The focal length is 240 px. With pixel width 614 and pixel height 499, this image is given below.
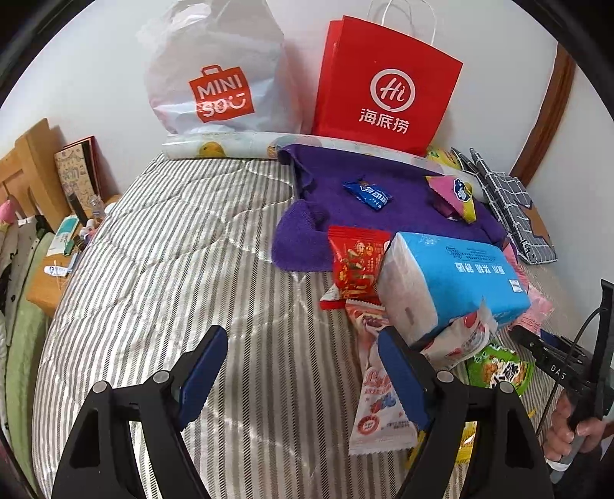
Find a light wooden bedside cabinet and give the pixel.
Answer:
(42,283)

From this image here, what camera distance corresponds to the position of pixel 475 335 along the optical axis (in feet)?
0.367

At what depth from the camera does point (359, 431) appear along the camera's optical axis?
109 mm

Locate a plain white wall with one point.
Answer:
(96, 76)

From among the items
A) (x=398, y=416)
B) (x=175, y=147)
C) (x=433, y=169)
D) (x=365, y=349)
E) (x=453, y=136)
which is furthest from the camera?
(x=453, y=136)

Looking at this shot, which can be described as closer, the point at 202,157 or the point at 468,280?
the point at 468,280

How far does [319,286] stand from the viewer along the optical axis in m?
0.204

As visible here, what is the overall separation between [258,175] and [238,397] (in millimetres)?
279

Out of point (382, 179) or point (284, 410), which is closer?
point (284, 410)

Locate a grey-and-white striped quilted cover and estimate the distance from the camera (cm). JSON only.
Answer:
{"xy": [172, 269], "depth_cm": 19.1}

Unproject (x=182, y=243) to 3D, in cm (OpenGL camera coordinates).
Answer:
(-12.0, 2.3, -21.2)

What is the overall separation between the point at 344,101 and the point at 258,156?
177 mm

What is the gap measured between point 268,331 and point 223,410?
68mm

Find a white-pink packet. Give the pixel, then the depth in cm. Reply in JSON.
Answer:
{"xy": [378, 406], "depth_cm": 11.7}

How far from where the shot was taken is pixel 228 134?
1.002ft

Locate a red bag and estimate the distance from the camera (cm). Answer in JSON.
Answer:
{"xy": [384, 89], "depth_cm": 29.9}

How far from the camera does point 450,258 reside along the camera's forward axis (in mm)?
164

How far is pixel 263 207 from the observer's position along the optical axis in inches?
10.47

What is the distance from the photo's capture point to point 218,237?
225 millimetres

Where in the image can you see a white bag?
(215, 69)

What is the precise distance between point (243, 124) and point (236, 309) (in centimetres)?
29.3

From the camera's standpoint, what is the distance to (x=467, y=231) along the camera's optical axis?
0.303 metres

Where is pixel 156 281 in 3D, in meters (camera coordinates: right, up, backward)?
(-0.130, -0.013, -0.179)
